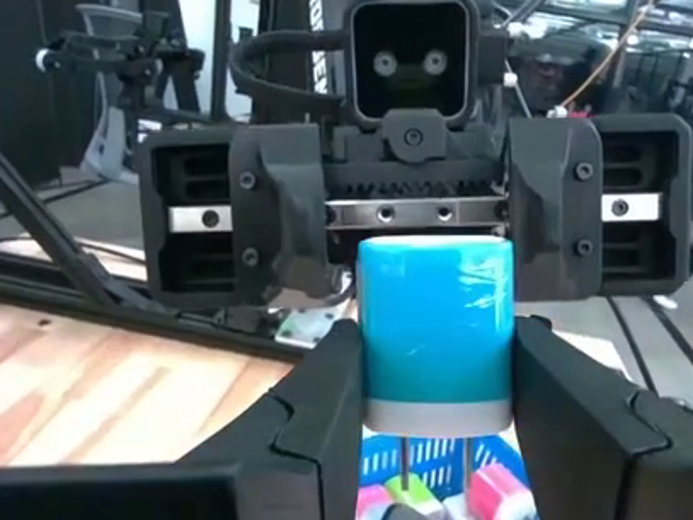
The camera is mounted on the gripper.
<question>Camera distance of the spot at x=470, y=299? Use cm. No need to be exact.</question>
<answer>10 cm.</answer>
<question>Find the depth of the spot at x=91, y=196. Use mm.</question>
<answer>3044 mm.</answer>
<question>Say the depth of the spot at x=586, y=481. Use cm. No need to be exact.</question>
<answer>7 cm.</answer>
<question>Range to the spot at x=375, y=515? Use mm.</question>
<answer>313 mm.</answer>
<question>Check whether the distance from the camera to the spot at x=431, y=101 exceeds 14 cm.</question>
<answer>Yes.</answer>
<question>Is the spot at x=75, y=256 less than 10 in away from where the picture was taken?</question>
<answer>No.</answer>
